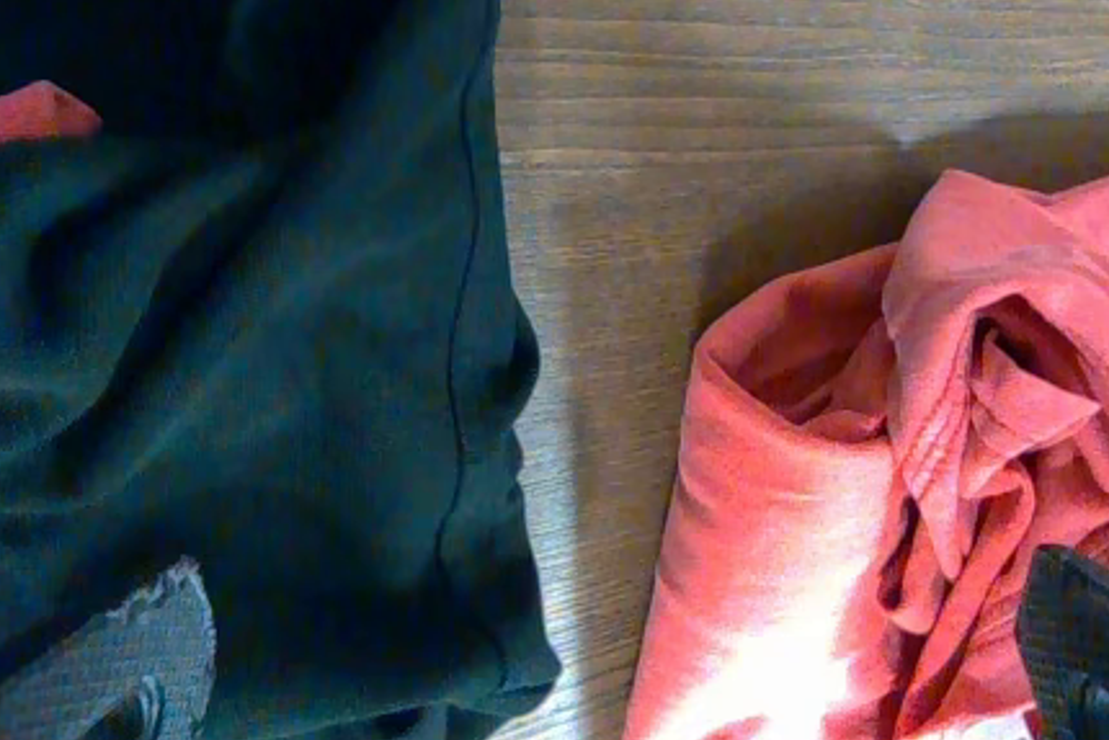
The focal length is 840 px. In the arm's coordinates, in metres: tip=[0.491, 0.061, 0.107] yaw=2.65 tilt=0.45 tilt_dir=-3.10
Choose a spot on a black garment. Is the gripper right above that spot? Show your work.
Black garment: at (163, 336)
Spot straight below the gripper: (458, 373)
Error right in the picture ≈ -0.050 m
Error up in the picture ≈ 0.017 m
Picture right, in the arm's axes = (cos(yaw), sin(yaw)) = (cos(2.65), sin(2.65)) = (-0.882, 0.472)
Picture up, in the arm's axes = (-sin(yaw), cos(yaw)) = (-0.472, -0.882)
Move = error right * picture right + error up * picture up = -0.050 * (-0.882, 0.472) + 0.017 * (-0.472, -0.882) = (0.036, -0.039) m
Target = tip + move = (0.491, 0.061) + (0.036, -0.039) = (0.527, 0.022) m
Length of the move = sqrt(0.036^2 + (-0.039)^2) = 0.053 m
Lined up (within 0.02 m)? 0.053 >= 0.02, so no
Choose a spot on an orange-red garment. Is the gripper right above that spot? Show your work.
Orange-red garment: at (983, 395)
Spot straight below the gripper: (458, 373)
Error right in the picture ≈ 0.106 m
Error up in the picture ≈ -0.007 m
Picture right, in the arm's axes = (cos(yaw), sin(yaw)) = (cos(2.65), sin(2.65)) = (-0.882, 0.472)
Picture up, in the arm's axes = (-sin(yaw), cos(yaw)) = (-0.472, -0.882)
Move = error right * picture right + error up * picture up = 0.106 * (-0.882, 0.472) + (-0.007) * (-0.472, -0.882) = (-0.090, 0.056) m
Target = tip + move = (0.491, 0.061) + (-0.090, 0.056) = (0.401, 0.117) m
Length of the move = sqrt((-0.090)^2 + 0.056^2) = 0.106 m
Lined up (within 0.02 m)? 0.106 >= 0.02, so no
